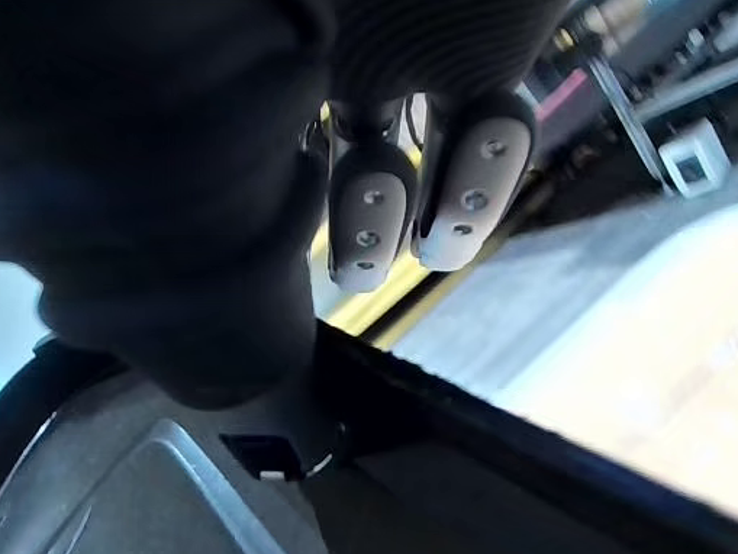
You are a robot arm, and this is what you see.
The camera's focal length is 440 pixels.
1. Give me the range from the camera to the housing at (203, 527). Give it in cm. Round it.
11 cm
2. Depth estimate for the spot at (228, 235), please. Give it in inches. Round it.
2 in
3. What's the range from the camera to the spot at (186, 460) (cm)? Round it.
12 cm
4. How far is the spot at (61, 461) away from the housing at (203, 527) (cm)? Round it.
10 cm
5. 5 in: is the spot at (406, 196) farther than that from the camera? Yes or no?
No
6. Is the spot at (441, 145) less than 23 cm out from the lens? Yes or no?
Yes
